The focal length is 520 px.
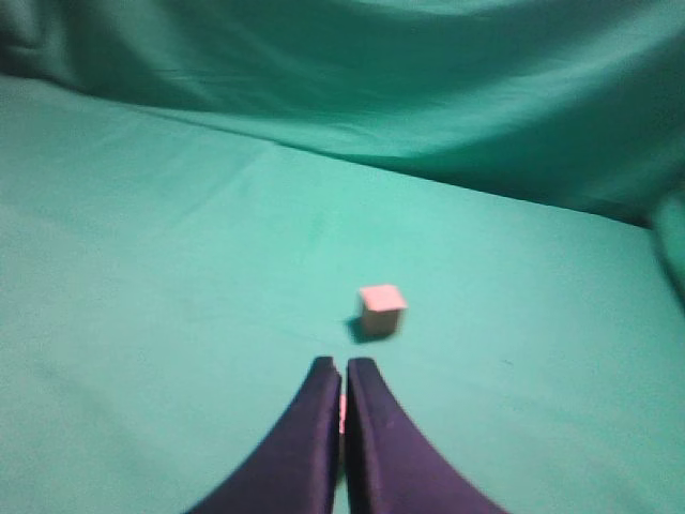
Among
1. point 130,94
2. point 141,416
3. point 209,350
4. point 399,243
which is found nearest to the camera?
point 141,416

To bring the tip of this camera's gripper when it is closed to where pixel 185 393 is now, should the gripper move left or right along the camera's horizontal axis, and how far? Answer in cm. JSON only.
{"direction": "left", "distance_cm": 11.4}

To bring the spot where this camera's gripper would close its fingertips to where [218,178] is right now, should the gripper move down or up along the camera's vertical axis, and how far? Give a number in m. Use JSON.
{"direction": "up", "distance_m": 0.101}

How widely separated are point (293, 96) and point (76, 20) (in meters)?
0.369

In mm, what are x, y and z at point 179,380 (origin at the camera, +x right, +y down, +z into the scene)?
(-123, 106, 393)

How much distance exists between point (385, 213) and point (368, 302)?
206 millimetres

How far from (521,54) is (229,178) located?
0.387 meters

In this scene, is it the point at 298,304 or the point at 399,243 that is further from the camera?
the point at 399,243

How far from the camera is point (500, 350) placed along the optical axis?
1.468 feet

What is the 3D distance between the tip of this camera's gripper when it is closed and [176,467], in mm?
266

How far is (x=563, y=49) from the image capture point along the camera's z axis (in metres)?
0.606

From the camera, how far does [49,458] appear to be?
1.091 feet

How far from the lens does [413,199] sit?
0.667 m

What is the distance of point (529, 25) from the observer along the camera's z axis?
1.982 ft

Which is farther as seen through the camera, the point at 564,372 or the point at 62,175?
the point at 62,175

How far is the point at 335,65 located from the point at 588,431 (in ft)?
1.753

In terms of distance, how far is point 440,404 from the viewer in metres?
0.393

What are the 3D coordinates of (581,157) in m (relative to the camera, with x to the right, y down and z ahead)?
(0.294, -0.099, 0.656)

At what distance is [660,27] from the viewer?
558 mm

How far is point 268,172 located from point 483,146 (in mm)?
284

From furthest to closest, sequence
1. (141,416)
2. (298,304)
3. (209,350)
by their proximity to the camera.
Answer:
(298,304) → (209,350) → (141,416)

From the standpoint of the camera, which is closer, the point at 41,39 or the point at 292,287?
the point at 292,287

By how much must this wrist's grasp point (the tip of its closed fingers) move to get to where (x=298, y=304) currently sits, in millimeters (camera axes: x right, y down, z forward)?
(-41, 35, 355)

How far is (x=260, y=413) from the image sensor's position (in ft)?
1.225

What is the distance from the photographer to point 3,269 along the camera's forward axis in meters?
0.486

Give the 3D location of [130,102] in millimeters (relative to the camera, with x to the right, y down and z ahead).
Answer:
(-354, -223, 872)

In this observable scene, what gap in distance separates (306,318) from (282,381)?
7.4 cm
